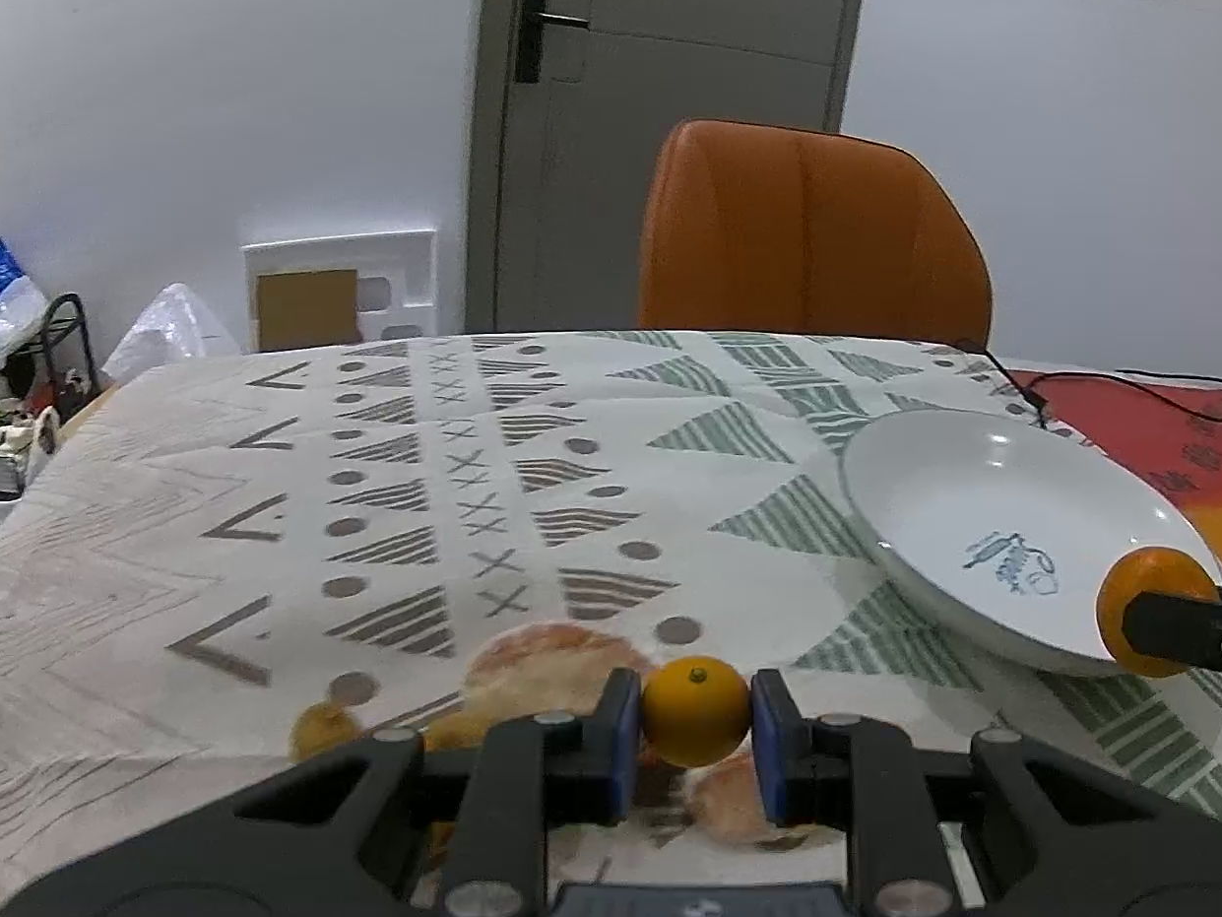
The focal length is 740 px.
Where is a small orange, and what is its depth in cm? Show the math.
Position in the image: (693, 701)
Edge pixels: (696, 656), (696, 766)
Span in the image = 766 - 656 = 110 px
Actual span ~ 2.2 cm
Distance from the camera = focal length * actual span / span in the image = 740 * 2.2 / 110 = 14.8 cm
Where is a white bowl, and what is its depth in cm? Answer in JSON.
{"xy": [999, 524], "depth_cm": 37.2}
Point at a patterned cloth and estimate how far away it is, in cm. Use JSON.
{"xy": [250, 542], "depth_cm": 28.3}
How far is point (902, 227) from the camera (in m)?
0.842
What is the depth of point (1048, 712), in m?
0.266
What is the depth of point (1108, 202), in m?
0.952
